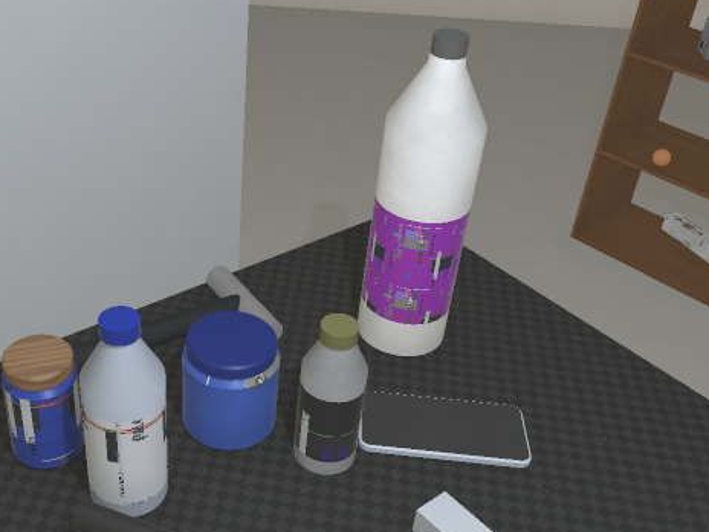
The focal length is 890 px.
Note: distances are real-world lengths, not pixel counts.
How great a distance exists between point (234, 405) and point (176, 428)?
3.21 inches

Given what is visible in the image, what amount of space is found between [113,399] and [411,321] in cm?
33.8

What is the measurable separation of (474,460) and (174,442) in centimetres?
25.8

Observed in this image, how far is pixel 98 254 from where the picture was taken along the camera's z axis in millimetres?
1288

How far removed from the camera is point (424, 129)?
75.7 centimetres

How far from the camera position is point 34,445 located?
690mm

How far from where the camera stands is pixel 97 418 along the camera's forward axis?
62.6cm

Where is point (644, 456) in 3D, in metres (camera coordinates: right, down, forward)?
(0.251, 0.166, 0.814)

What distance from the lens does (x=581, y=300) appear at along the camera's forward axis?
2155mm

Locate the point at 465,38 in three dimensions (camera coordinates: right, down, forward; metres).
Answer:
(0.089, -0.186, 0.743)

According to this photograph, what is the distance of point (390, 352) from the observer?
887 millimetres

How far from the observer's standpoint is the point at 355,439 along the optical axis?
29.26 inches

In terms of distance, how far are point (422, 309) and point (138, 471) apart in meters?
0.323

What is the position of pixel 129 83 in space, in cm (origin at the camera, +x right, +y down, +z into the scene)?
(-30.6, -24.9, 118.0)

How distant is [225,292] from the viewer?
907 millimetres

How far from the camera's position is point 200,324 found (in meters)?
0.741
